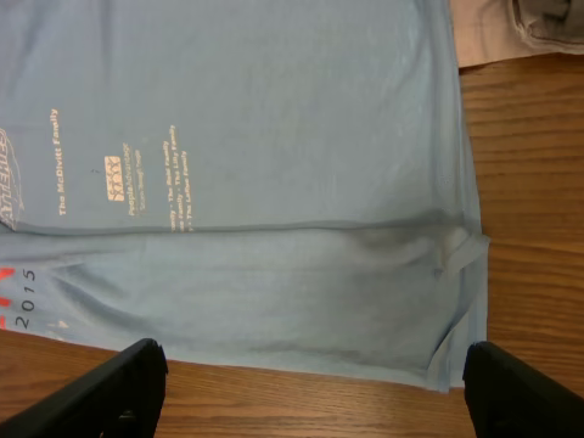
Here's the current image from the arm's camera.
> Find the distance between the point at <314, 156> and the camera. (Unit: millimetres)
324 mm.
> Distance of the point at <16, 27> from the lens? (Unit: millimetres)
384 mm.
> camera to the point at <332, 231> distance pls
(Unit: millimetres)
326 mm.
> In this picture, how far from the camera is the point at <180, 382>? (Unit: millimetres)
377 mm.
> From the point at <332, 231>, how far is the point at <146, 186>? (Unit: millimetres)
175 mm.
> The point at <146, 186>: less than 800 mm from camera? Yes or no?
Yes.
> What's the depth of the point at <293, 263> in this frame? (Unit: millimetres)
338 mm.
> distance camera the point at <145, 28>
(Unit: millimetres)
352 mm.
